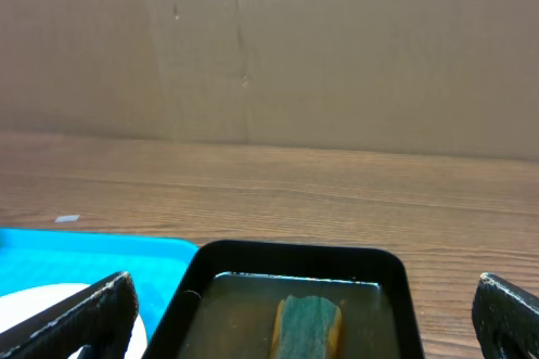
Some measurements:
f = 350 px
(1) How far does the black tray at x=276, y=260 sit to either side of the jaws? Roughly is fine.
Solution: 3 cm to the left.
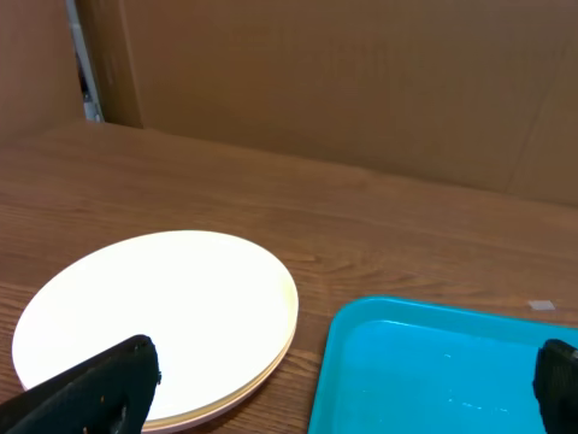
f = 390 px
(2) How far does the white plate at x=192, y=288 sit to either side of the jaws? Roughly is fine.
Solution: 13 cm to the left.
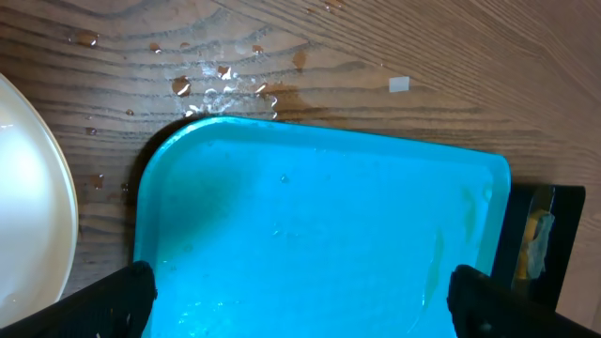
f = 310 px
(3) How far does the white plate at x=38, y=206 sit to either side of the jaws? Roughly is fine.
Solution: 12 cm to the left.
